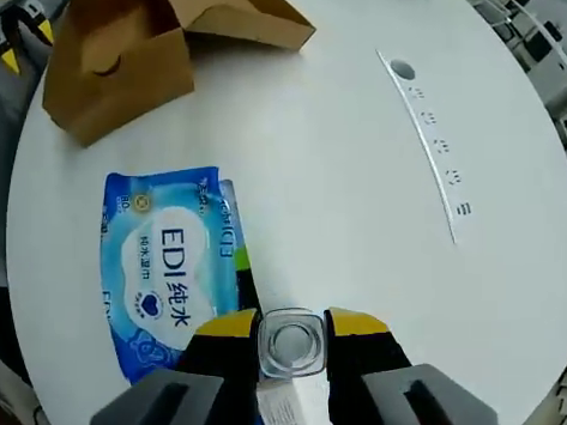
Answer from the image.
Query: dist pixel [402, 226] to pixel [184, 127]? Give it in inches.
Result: 9.7 inches.
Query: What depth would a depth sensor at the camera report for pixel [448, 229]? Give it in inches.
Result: 9.5 inches.
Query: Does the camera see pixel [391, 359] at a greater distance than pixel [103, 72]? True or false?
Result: False.
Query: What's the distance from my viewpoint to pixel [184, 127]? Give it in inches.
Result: 9.4 inches.
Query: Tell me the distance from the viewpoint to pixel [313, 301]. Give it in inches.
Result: 8.4 inches.
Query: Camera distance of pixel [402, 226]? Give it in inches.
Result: 9.3 inches.
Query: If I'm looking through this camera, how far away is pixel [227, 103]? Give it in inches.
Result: 9.8 inches.
